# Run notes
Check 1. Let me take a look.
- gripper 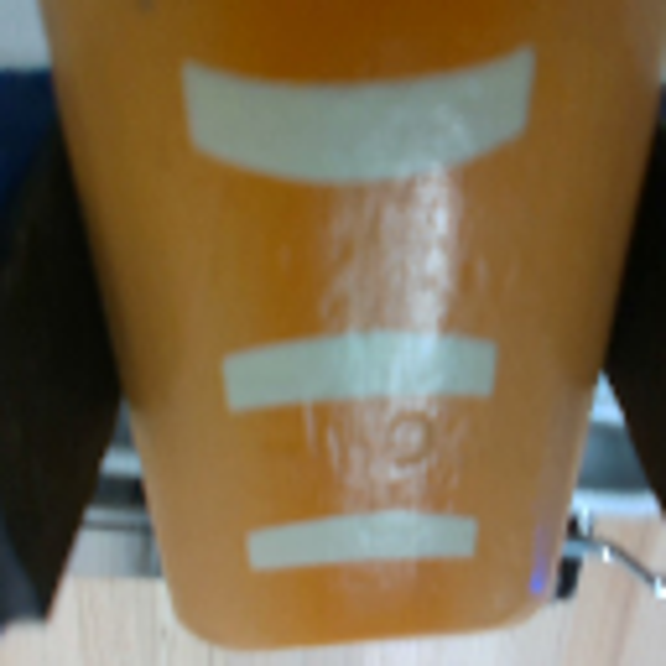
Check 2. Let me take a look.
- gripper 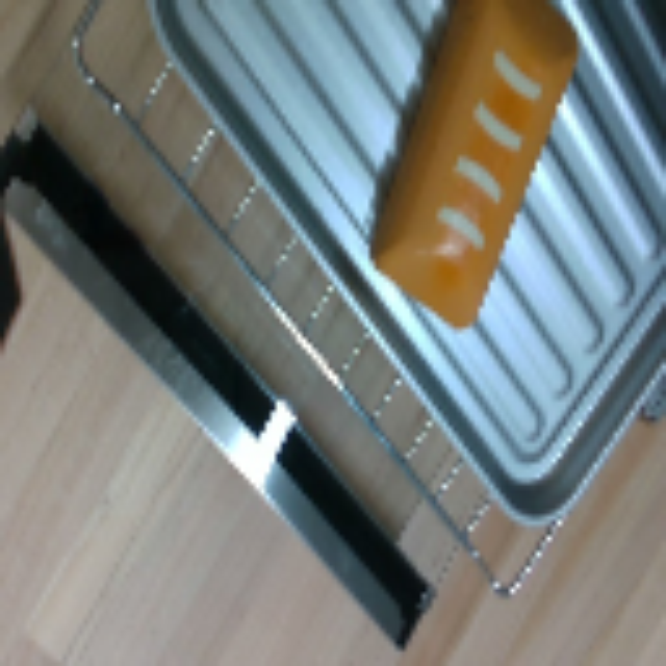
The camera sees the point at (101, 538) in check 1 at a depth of 21.6 centimetres.
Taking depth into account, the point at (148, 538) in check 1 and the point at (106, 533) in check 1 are 1.3 centimetres apart.
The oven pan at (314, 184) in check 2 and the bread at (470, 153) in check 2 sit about 6.4 centimetres from each other.
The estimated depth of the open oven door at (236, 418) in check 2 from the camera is 32.1 centimetres.
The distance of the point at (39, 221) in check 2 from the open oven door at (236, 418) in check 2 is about 11.2 centimetres.
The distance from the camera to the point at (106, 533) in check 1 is 21.5 centimetres.
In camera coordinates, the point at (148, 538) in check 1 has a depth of 21.7 centimetres.
